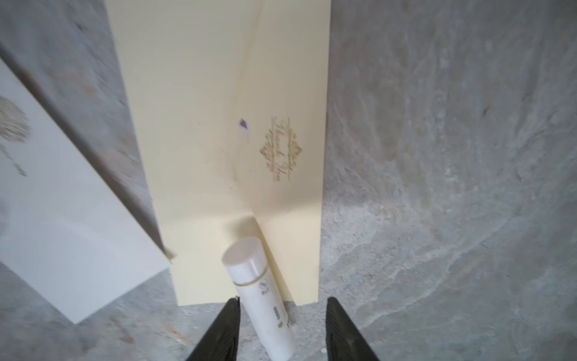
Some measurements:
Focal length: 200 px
What distance separates the yellow letter at x=203, y=125 from the camera? Give it in cm.
12 cm
hey which is further back, the surface at x=254, y=16 or the surface at x=336, y=216
the surface at x=336, y=216
Give the depth of the surface at x=309, y=217 relative to the camera. Give it in cm.
14 cm
depth from camera for the white glue stick at x=259, y=291
Give it in cm.
12 cm
Is the distance from the camera to the surface at x=40, y=228 smaller than the distance from the camera to the surface at x=84, y=23?
nope
From where this photo was taken, how far away is the surface at x=255, y=260? Give it in cm.
12 cm
distance from camera to the surface at x=226, y=247? Give it in cm.
14 cm
